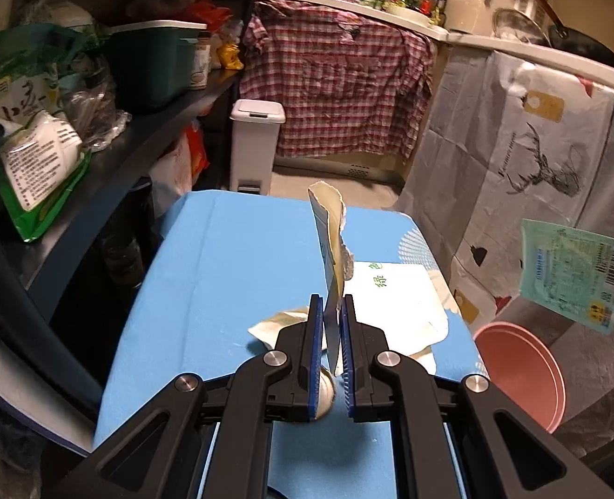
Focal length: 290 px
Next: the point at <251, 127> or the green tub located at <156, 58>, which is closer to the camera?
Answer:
The green tub located at <156, 58>
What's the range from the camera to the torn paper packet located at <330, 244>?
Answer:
~0.117 metres
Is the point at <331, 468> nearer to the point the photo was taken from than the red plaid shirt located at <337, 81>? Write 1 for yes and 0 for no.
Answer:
1
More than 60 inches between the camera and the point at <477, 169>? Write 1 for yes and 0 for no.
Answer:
0
